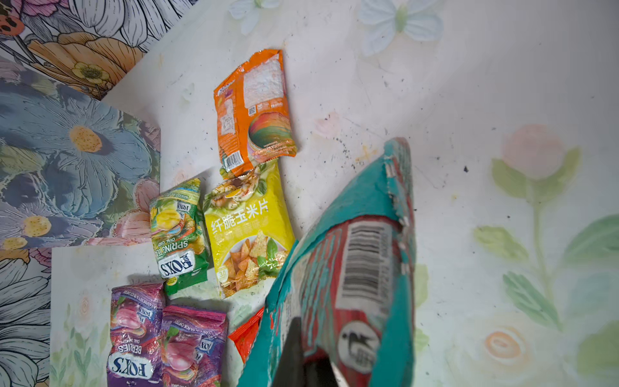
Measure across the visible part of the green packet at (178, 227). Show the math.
Physical span ≈ 14.2 cm
Endpoints: (172, 188), (188, 286)
Apparent span = √((188 − 172)² + (286 − 188)²) = 99 px
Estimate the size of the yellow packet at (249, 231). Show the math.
Physical span ≈ 13.4 cm
Endpoints: (237, 177), (260, 279)
Apparent span = √((260 − 237)² + (279 − 177)²) = 105 px
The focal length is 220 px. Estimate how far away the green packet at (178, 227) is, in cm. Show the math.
Depth = focal length × physical span / apparent span = 220 × 14.2 / 99 = 31.6 cm
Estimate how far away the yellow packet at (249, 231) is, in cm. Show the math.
Depth = focal length × physical span / apparent span = 220 × 13.4 / 105 = 28.1 cm
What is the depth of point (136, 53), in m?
0.497
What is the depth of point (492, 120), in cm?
20.6
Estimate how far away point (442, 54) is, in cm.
23.1
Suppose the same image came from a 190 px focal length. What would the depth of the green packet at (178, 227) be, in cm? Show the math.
Depth = focal length × physical span / apparent span = 190 × 14.2 / 99 = 27.3 cm
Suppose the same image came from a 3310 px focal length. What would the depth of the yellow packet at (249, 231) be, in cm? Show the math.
Depth = focal length × physical span / apparent span = 3310 × 13.4 / 105 = 422.4 cm
